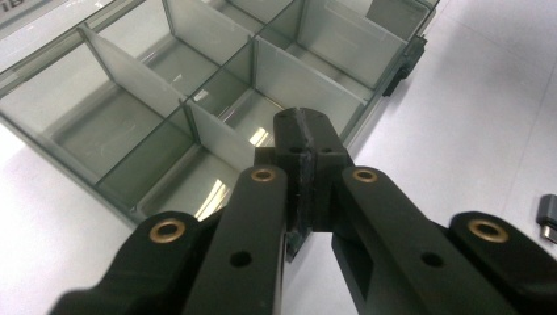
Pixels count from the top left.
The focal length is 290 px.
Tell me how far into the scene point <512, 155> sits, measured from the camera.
Looks like 0.179 m.
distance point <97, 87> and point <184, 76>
0.049 m or so.
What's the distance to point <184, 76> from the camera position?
Depth: 0.173 m.
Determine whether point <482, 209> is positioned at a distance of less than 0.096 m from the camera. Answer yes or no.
no
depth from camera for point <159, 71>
Depth: 0.172 m.
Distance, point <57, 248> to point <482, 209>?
That's roughly 0.221 m.
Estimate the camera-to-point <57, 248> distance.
It's 0.130 m away.
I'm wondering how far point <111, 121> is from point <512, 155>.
About 0.243 m.
